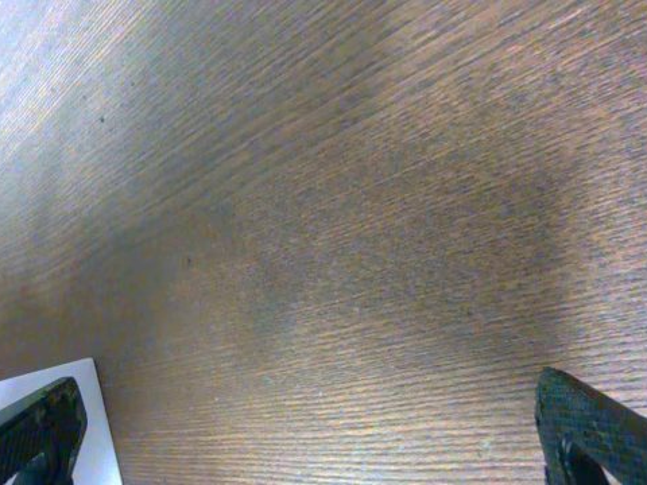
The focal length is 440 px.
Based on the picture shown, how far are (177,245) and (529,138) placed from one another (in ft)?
0.50

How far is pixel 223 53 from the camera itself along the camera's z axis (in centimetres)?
18.3

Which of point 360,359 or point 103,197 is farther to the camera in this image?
point 103,197

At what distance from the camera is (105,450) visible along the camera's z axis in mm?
238

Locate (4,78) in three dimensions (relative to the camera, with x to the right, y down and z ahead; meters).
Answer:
(-0.227, -0.117, 0.293)

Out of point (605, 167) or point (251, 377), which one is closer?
point (605, 167)

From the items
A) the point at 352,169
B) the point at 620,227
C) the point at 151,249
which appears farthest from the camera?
the point at 151,249

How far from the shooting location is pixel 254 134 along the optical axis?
176 millimetres

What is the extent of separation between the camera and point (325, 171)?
15.9 centimetres

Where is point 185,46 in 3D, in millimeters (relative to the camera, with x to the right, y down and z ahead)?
(-63, -90, 194)

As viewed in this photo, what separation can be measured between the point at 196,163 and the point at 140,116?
0.05 m

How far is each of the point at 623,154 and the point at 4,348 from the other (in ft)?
1.27

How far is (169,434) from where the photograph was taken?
0.21m

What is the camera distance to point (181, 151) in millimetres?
199

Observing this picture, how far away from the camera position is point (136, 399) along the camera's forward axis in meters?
0.23

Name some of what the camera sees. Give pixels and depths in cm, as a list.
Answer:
- table (405,202): 14.4 cm

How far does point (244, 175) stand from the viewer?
0.18 m

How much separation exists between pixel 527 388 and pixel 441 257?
4.4 cm
